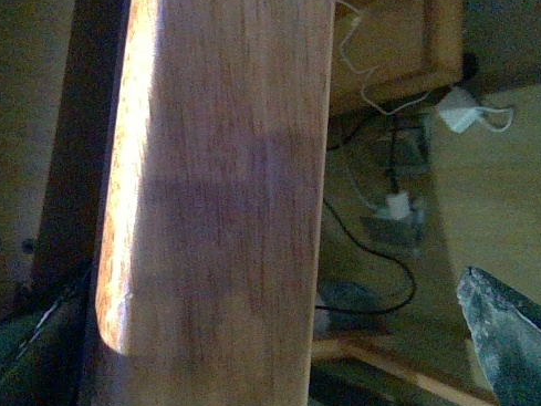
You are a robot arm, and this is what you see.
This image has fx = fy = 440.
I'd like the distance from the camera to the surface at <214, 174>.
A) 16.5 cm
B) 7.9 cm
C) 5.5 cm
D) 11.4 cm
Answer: B
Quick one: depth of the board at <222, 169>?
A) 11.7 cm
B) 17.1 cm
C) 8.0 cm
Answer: C
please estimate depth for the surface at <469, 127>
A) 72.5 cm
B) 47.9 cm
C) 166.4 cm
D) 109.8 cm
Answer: A
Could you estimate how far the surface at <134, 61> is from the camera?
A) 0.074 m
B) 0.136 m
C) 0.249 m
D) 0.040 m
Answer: A
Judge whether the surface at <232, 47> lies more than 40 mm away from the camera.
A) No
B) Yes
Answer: B
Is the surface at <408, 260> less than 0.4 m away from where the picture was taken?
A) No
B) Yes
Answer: A
